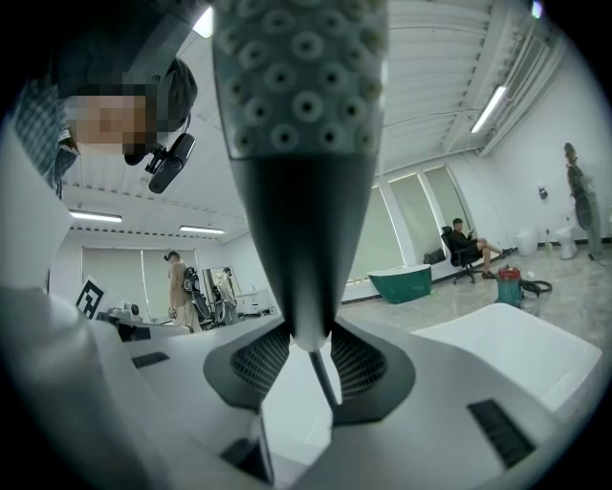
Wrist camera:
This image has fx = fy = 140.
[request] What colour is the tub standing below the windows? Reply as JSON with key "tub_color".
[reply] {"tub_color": "green"}
[request] Checking: how far is the spot at pixel (439,237) from my camera right now? Report lengths in meters.
[reply] about 2.68 m
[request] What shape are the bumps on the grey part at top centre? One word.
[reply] Round
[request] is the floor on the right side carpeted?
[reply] No, it's a hard, shiny floor
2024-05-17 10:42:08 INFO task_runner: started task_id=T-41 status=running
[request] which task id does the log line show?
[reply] T-41
